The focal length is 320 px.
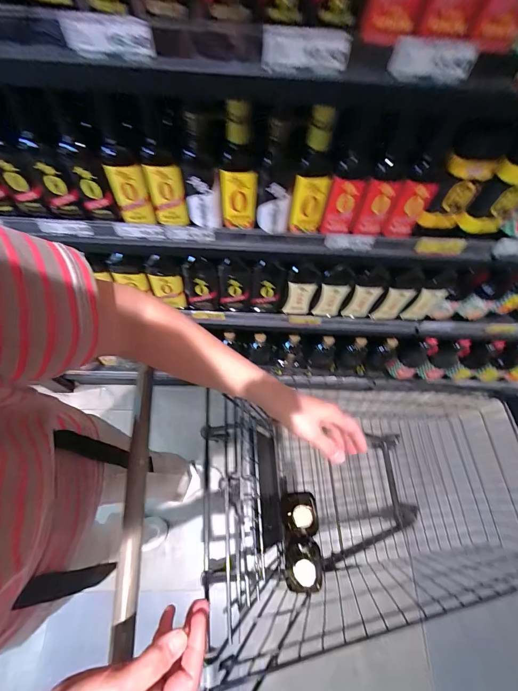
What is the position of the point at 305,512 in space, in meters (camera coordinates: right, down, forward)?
(0.084, 0.301, 0.579)

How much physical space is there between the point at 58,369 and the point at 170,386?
105.3cm

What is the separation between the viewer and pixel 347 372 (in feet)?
3.847

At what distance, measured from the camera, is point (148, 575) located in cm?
105.0

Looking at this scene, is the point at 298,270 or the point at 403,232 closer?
the point at 403,232

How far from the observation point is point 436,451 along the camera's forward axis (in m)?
0.816

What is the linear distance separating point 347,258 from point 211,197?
302 mm

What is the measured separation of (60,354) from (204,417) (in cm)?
97.8

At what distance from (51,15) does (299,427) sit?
1.771 ft

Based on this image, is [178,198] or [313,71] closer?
[313,71]

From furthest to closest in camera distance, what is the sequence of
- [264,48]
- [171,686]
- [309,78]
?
1. [309,78]
2. [264,48]
3. [171,686]

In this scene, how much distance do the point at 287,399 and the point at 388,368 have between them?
2.754 feet

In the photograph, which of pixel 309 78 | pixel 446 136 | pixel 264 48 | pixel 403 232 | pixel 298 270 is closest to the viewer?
pixel 264 48

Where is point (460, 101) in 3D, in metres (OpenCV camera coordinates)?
(0.260, -0.314, 0.413)

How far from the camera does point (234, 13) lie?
0.328 meters

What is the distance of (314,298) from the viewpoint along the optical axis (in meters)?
0.826

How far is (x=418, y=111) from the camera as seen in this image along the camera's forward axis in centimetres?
42.8

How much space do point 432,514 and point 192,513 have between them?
0.754m

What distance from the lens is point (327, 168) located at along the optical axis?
533 mm

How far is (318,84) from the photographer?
39.1 centimetres

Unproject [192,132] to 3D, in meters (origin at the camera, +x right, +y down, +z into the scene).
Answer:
(-0.100, -0.319, 0.480)

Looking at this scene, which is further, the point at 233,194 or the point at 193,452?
the point at 193,452

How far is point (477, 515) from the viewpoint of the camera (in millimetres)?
740
